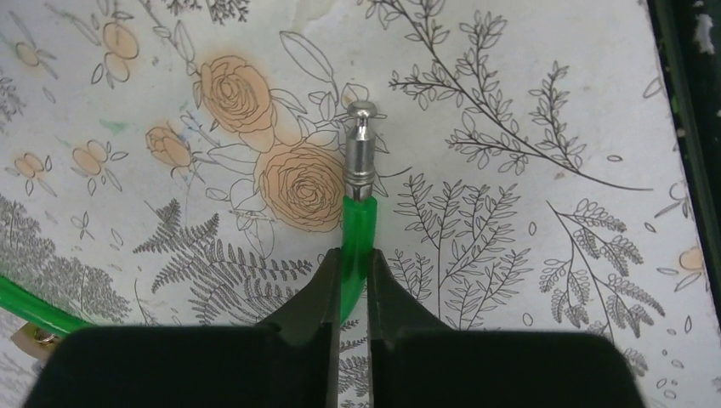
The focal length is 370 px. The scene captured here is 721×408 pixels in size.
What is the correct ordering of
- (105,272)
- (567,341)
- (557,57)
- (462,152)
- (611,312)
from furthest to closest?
(105,272) → (611,312) → (462,152) → (557,57) → (567,341)

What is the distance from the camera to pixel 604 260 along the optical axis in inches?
5.14

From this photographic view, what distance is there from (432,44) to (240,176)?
85 millimetres

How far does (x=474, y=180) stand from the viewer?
0.408 feet

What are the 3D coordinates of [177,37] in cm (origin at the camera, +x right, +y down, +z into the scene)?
(-6.0, -5.6, 11.8)

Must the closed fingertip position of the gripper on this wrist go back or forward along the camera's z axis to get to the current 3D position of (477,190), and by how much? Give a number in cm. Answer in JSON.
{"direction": "back", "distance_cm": 2.3}

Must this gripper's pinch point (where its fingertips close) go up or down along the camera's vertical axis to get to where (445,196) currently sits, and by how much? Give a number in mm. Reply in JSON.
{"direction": "up", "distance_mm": 23}

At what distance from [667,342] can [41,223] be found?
29.2 centimetres

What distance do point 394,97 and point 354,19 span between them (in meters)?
0.025

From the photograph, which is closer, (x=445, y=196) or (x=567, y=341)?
(x=567, y=341)

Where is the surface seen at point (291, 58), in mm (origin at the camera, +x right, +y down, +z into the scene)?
(-22, -47, 114)

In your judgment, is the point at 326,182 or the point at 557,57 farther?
the point at 326,182

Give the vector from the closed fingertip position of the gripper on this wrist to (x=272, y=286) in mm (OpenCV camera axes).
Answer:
(-41, 19, 25)

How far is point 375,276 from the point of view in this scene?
0.358ft

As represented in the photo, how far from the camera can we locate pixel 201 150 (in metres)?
0.140

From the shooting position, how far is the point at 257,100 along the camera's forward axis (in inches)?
4.90

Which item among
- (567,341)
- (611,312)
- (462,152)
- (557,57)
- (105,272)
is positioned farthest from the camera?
(105,272)

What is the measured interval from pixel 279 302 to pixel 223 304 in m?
0.033

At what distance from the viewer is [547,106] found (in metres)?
0.107

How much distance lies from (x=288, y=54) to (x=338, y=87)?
0.72 inches

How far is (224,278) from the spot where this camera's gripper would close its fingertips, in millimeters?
73

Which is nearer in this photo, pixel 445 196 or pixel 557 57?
pixel 557 57

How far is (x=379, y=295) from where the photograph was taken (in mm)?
94

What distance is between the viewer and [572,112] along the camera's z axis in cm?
10.6

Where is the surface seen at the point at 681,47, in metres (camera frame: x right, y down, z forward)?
(0.082, -0.041, 0.093)

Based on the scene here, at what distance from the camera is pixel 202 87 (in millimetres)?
126

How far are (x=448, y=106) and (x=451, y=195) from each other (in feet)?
0.104
